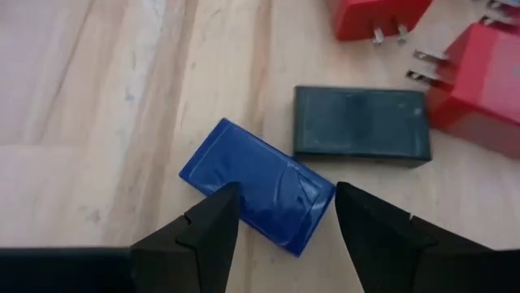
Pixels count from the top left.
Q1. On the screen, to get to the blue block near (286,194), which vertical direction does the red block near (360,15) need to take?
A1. down

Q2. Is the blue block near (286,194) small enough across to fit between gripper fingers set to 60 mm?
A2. yes

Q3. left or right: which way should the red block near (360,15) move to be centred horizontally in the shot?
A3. left

